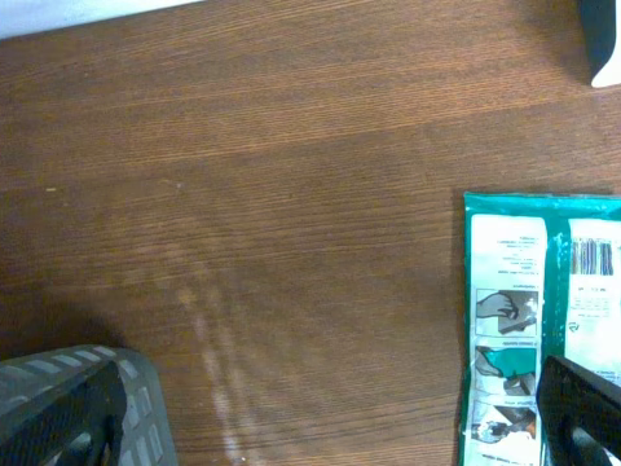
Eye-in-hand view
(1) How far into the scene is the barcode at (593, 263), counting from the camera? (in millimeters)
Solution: Roughly 344 mm from the viewpoint.
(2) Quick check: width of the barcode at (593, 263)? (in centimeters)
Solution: Somewhere near 3.3 cm.
